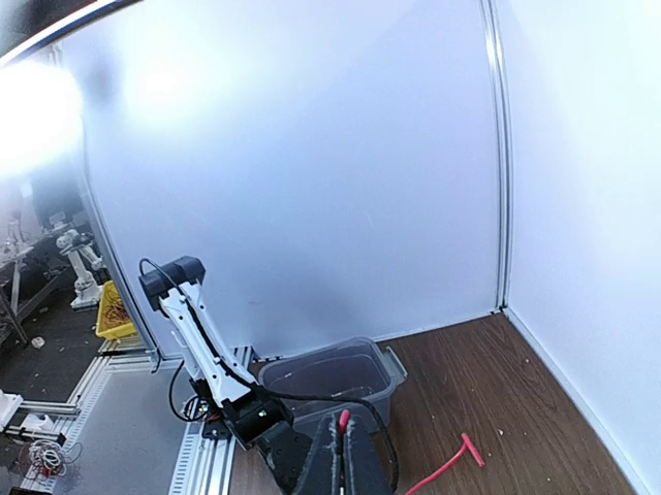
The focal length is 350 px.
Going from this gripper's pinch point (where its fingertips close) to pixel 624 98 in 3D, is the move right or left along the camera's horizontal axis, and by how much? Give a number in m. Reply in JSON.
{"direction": "right", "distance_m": 0.425}

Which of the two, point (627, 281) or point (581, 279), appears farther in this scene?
point (581, 279)

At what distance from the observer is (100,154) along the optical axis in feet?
2.262

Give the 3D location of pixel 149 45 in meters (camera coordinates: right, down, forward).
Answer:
(-0.408, -0.437, 0.607)

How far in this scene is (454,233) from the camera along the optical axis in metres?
0.845

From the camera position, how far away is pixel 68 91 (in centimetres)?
61.4

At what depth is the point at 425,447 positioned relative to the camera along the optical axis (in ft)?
1.853

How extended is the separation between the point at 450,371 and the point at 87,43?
1136mm

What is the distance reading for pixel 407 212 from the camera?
815 millimetres

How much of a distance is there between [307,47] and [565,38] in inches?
19.92

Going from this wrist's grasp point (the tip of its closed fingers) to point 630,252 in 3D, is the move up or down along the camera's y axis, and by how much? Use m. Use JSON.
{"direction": "up", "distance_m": 0.044}

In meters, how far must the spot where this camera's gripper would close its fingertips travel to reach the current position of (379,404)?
0.538

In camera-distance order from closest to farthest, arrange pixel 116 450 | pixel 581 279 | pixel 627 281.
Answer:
pixel 627 281 → pixel 581 279 → pixel 116 450

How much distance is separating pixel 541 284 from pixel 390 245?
0.378 meters

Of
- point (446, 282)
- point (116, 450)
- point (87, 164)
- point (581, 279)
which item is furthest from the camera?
point (446, 282)

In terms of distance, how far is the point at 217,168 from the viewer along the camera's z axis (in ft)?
2.416

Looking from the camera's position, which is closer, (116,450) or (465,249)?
(116,450)

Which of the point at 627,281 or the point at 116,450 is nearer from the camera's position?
the point at 627,281

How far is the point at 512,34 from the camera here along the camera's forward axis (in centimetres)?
59.3

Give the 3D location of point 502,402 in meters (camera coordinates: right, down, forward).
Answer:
(0.342, 0.323, 0.613)

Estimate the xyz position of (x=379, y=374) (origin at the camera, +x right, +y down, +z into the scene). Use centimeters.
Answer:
(8.7, 25.6, 65.9)

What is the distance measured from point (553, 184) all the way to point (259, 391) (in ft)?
2.149

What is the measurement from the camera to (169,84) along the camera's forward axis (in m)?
0.649

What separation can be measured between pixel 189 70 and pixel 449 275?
0.805 m

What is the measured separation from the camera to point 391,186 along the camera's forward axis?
0.785 metres

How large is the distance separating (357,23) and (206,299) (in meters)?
0.755

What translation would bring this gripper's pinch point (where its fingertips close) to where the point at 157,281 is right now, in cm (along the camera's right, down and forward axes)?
(-24.1, -0.7, 33.6)
